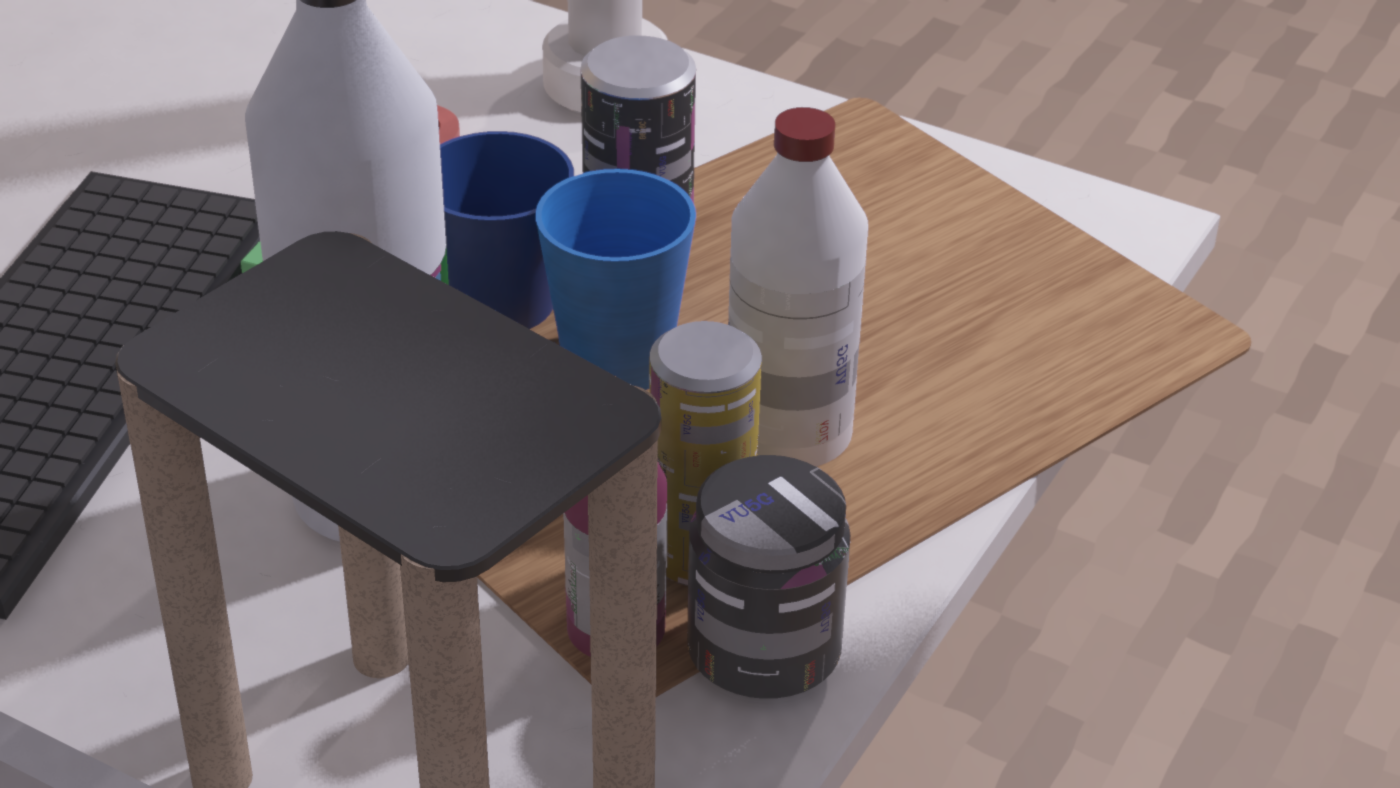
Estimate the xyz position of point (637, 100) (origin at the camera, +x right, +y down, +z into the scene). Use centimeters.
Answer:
(-3.5, -16.4, 129.9)

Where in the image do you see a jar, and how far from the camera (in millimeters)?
[767, 576], 1053 millimeters

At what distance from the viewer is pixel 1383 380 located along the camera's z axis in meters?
2.487

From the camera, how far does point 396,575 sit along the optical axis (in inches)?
42.59

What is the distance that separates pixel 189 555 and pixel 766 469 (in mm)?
275

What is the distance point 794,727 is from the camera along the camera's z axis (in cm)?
109.5

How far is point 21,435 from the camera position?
1.224 m

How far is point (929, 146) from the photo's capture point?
1481mm

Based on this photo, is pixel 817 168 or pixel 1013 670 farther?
pixel 1013 670

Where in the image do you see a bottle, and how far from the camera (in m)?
[801,290], 1.159 m

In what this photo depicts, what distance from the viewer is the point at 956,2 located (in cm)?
310.1

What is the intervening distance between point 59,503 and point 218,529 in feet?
0.267

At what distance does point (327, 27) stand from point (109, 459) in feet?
1.032

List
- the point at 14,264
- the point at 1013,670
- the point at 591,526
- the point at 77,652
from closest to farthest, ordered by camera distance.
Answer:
the point at 591,526
the point at 77,652
the point at 14,264
the point at 1013,670

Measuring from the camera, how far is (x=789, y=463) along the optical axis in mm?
1089

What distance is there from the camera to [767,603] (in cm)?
105.8

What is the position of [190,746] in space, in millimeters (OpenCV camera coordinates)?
(-228, 157, 1036)

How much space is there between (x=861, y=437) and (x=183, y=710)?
1.344ft

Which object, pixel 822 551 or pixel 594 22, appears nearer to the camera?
pixel 822 551
